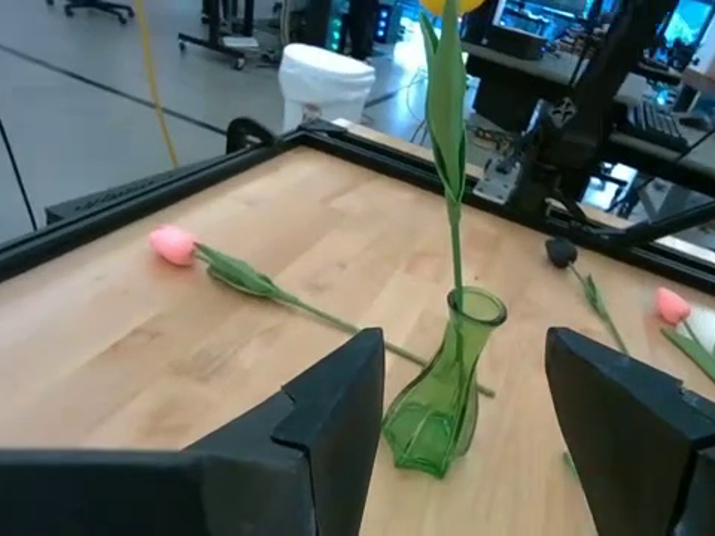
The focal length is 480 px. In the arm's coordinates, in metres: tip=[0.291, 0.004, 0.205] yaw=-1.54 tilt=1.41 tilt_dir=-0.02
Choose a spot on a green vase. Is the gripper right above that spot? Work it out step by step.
Green vase: pixel (428, 425)
Spot straight below the gripper: below the image
Gap right in the image ≈ 0.040 m
Gap up in the image ≈ 0.144 m
Image right, in the arm's axes = (cos(yaw), sin(yaw)) = (cos(-1.54), sin(-1.54)) = (0.031, -1.000)
Image up, in the arm's axes = (-sin(yaw), cos(yaw)) = (1.000, 0.031)
Move = gap right * image right + gap up * image up = 0.040 * (0.031, -1.000) + 0.144 * (1.000, 0.031) = (0.145, -0.036) m
Target = tip + move = (0.291, 0.004) + (0.145, -0.036) = (0.436, -0.032) m
Length of the move = sqrt(0.145^2 + (-0.036)^2) = 0.149 m
Lined up (within 0.02 m)? 0.149 >= 0.02, so no
